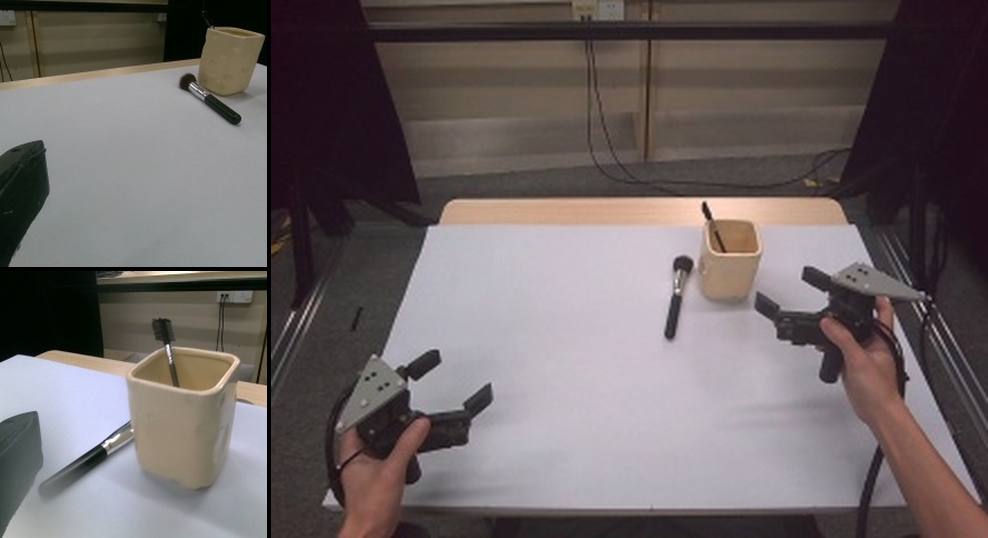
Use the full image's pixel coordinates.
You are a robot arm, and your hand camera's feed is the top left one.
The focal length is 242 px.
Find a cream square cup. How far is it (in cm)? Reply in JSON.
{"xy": [230, 60], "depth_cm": 41.4}
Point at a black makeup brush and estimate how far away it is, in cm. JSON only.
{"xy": [210, 99], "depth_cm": 40.5}
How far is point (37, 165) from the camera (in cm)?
8.2
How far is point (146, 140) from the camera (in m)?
0.308
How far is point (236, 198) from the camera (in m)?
0.237
